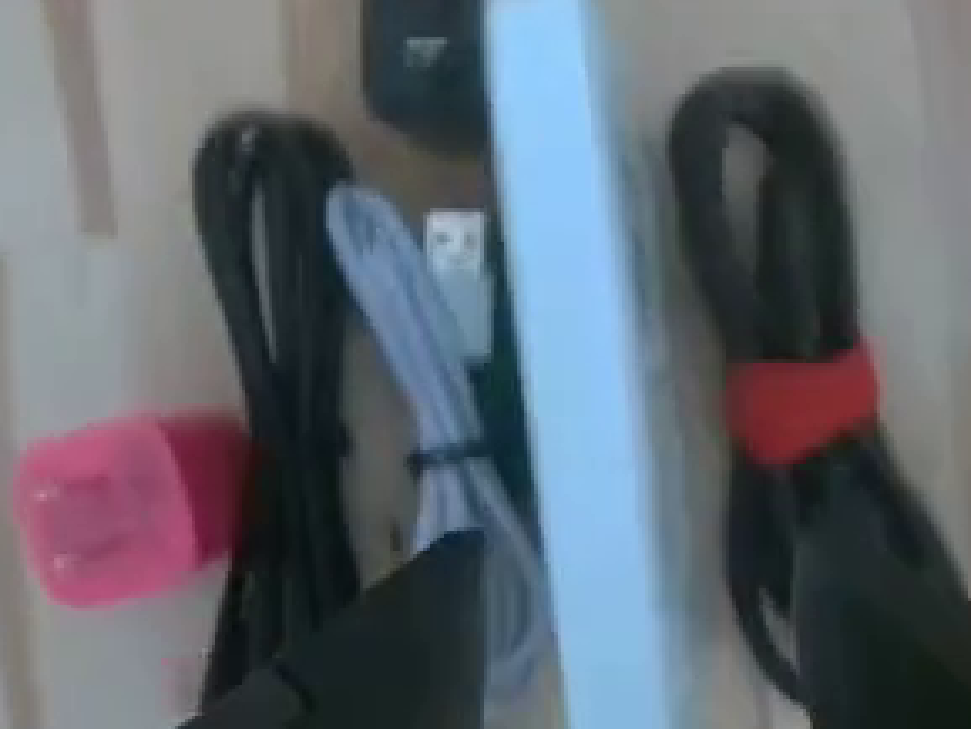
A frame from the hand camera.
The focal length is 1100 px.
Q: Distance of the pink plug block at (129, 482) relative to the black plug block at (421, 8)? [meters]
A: 0.11 m
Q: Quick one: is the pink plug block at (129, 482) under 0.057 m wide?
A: Yep
